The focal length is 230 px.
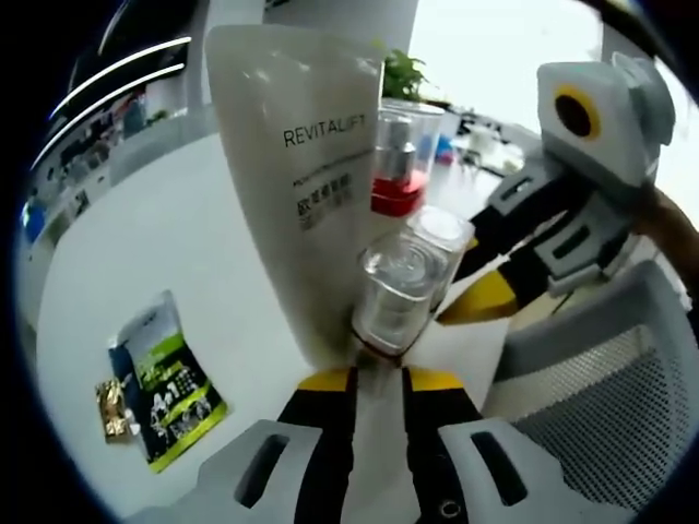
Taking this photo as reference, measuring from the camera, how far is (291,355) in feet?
0.539

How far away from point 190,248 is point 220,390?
195mm

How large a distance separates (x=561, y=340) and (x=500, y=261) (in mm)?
152

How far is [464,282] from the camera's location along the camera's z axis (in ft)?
0.783

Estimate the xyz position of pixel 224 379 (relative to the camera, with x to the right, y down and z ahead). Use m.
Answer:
(-0.115, 0.086, 0.139)

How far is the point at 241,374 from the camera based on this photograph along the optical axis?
0.475 feet

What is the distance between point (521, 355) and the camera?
17.3cm

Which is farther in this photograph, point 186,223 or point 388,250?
point 186,223

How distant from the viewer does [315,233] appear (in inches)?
2.42

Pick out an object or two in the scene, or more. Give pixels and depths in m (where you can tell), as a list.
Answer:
- white tube (300, 164): 0.047 m
- white tabletop (164, 229)

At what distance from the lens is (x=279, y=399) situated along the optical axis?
138 mm

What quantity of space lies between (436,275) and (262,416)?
0.150m

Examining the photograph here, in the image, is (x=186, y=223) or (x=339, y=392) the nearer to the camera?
(x=339, y=392)

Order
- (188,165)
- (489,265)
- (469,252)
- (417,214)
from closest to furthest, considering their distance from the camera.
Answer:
1. (417,214)
2. (469,252)
3. (489,265)
4. (188,165)

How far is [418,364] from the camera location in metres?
0.172

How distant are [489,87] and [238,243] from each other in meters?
2.193

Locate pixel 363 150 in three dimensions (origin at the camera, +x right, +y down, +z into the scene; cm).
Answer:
(-0.3, -3.6, 6.4)

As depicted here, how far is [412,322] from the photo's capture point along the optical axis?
0.261ft
